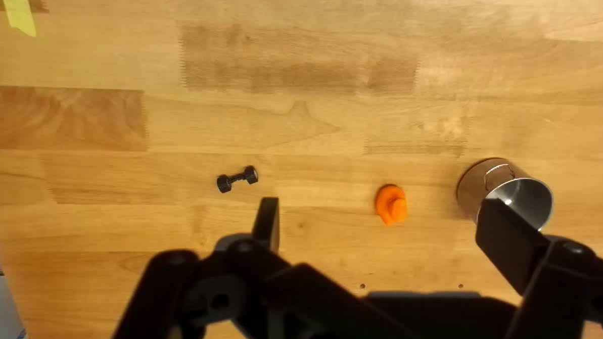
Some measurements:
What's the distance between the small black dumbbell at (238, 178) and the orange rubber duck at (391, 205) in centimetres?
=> 20.1 cm
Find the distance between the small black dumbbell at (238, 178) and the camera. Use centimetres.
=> 48.2 cm
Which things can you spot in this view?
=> I can see a small black dumbbell, a small orange duck-like object, a shiny metal cup or pot, a bit of yellow tape and a black gripper on or above a wooden surface.
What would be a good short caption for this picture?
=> Robot gripper above a wooden tabletop
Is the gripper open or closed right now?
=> The gripper is open, with a wide gap between its fingers.
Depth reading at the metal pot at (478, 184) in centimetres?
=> 46.7 cm
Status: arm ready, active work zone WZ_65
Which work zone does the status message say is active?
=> WZ_65
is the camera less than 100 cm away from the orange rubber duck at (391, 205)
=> Yep
